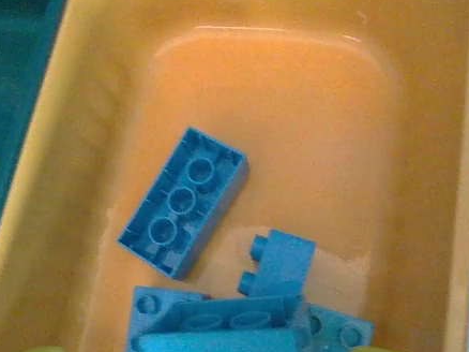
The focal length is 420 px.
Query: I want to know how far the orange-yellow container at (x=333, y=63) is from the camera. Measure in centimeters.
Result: 21.6
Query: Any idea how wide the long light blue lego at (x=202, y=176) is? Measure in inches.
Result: 1.4
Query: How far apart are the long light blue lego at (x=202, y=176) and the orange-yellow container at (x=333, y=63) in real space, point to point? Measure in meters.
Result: 0.093
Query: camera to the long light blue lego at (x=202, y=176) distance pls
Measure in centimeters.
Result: 19.3
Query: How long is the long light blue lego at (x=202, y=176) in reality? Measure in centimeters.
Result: 6.3
